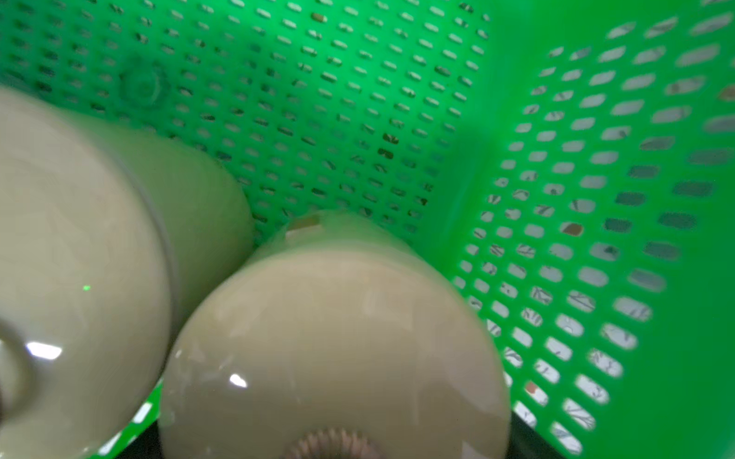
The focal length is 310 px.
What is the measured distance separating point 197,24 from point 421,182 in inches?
4.74

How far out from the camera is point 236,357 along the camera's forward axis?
2.33 inches

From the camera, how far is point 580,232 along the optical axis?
0.102m

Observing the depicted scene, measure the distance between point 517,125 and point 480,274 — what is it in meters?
0.060

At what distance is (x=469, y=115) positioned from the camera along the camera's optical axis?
0.152 metres

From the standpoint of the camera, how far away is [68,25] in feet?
0.407

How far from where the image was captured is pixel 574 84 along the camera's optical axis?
0.394 ft

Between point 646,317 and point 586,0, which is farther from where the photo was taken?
point 586,0

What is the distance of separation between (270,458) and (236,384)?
0.015 metres

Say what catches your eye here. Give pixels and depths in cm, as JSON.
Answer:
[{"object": "beige canister", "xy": [331, 342], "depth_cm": 6.1}]

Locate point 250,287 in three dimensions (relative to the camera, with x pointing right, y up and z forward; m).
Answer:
(-0.024, -0.011, 0.061)

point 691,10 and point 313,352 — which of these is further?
point 691,10

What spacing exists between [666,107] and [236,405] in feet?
0.419

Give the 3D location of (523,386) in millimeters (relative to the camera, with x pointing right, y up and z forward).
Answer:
(49, -46, 103)

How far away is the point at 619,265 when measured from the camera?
9.1cm

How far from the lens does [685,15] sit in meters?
0.095

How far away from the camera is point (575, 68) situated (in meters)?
0.122

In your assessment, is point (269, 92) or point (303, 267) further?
point (269, 92)
